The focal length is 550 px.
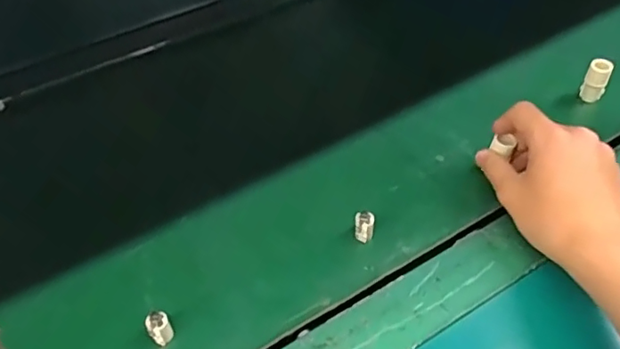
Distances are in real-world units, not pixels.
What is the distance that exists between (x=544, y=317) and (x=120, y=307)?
0.991 feet

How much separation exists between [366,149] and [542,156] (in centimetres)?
16.6

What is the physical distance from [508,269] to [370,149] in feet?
0.547

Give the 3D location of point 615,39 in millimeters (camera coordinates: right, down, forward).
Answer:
(328, -145, 594)

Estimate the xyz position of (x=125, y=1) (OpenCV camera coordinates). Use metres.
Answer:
(-0.433, -0.406, 1.297)

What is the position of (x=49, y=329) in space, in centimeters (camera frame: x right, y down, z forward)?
(-19.0, 11.3, 40.3)

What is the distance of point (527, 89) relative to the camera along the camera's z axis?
558 millimetres

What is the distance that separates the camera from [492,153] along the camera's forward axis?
0.454m

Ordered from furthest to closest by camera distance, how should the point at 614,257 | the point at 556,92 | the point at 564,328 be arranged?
1. the point at 556,92
2. the point at 564,328
3. the point at 614,257

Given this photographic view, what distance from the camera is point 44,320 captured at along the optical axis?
0.408 m

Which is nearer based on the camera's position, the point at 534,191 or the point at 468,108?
the point at 534,191

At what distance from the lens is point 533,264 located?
1.339 ft

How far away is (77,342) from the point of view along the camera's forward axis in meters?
0.391

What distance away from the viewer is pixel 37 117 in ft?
2.082

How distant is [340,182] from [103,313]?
0.707 ft

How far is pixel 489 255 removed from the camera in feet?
1.366

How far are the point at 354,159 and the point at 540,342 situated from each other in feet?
0.703

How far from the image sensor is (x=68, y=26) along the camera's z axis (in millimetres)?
1238

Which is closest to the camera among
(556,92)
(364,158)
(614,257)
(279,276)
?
(614,257)

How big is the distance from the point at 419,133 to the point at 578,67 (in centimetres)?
19.2

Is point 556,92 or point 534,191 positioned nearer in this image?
point 534,191

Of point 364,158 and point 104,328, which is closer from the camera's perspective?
point 104,328

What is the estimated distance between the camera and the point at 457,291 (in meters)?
0.399
